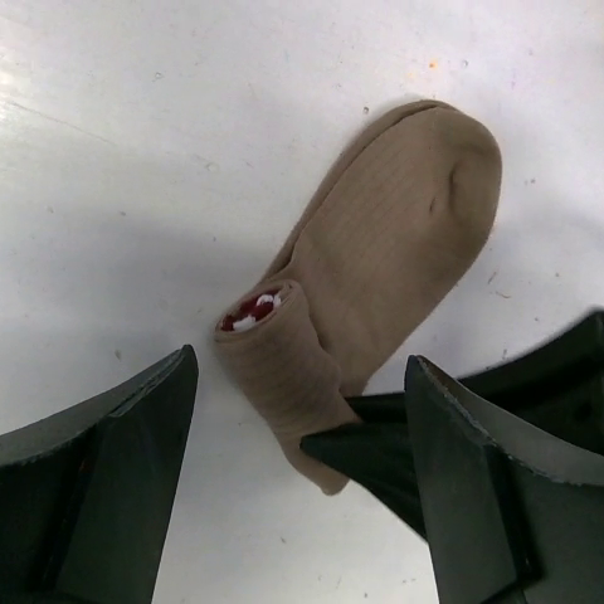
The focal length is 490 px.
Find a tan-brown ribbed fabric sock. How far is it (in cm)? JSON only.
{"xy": [395, 223], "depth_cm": 19.8}
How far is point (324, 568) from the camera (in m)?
0.26
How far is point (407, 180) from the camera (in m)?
0.22
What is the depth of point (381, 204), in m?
0.22
